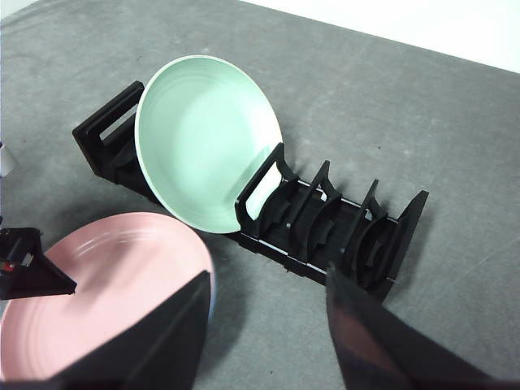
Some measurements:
With respect to the fingers, the green plate at (202, 138) is located on the left.
